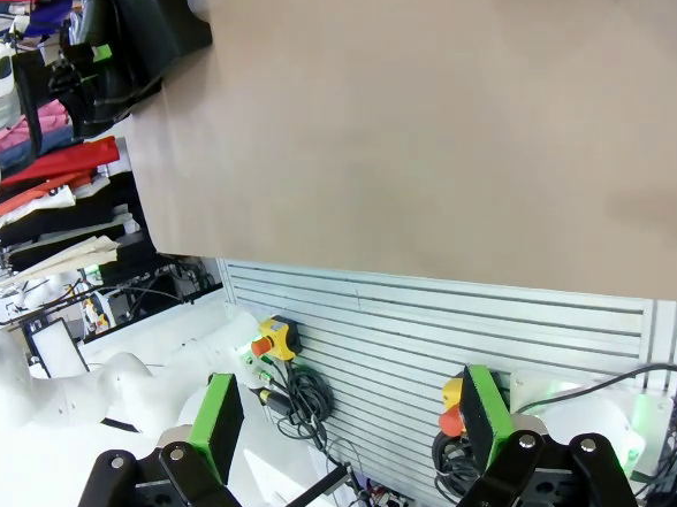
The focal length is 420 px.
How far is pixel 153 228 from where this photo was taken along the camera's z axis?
1.002 m

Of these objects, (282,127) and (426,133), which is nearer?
(426,133)

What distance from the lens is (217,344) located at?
95.5 cm

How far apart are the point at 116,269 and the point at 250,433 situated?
2160mm

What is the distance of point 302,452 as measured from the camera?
3.678ft

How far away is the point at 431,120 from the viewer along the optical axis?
37.4 cm

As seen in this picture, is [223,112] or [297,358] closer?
[223,112]

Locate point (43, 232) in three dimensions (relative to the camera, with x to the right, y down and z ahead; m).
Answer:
(-1.377, -0.100, 1.609)

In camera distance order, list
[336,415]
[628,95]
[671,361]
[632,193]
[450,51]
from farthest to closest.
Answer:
[336,415] > [671,361] > [450,51] > [632,193] > [628,95]

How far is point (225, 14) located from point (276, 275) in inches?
21.88

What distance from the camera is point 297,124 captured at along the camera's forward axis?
0.505m

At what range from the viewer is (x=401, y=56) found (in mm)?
371

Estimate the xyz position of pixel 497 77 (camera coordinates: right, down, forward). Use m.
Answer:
(0.133, -0.148, 0.313)

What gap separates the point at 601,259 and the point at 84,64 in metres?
0.716

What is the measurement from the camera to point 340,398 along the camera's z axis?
89.9 cm

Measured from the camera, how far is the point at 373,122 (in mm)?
423

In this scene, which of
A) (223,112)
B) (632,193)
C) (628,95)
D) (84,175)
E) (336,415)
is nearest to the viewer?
(628,95)

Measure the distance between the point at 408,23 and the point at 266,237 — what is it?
0.387 m

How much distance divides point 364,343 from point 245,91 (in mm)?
490

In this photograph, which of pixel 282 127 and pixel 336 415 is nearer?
pixel 282 127

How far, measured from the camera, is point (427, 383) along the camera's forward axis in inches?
27.12

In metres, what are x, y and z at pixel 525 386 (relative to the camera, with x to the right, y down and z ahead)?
(0.267, 0.190, 0.536)

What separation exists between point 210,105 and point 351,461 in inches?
33.92
